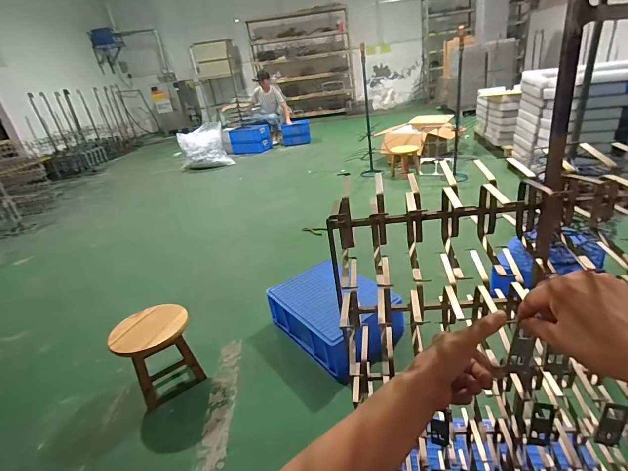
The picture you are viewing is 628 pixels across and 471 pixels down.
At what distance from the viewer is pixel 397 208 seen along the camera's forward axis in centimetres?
260.2

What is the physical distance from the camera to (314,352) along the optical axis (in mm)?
1304

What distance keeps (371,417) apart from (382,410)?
0.01 metres

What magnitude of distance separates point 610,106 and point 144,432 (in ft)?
8.38

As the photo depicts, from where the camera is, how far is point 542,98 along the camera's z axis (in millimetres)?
2111

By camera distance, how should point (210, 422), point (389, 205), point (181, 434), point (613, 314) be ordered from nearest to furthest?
1. point (613, 314)
2. point (210, 422)
3. point (181, 434)
4. point (389, 205)

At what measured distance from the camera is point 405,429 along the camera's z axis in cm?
32.0

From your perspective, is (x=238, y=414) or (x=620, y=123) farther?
(x=620, y=123)

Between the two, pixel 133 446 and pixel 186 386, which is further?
pixel 186 386

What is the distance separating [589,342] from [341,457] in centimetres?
23.1

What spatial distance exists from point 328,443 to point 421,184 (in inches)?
104.07

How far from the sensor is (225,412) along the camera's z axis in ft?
3.85

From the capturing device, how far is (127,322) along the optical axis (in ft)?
4.14

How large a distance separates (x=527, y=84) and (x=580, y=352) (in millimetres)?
2605

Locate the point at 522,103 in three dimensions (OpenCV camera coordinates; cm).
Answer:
(148.5, -93.3, 237.6)

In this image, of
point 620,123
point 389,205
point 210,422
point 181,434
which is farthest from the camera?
point 389,205

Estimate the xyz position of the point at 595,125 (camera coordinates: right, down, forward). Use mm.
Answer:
(1554, -605, 1809)

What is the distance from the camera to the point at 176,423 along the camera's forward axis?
125.2 centimetres

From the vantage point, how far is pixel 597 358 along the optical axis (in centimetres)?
27.3

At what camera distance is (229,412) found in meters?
1.17

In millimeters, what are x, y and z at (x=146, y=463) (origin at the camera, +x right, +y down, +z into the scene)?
(-499, 690, 1118)

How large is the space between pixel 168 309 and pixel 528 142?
2451 millimetres

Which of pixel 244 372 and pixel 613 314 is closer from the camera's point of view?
pixel 613 314
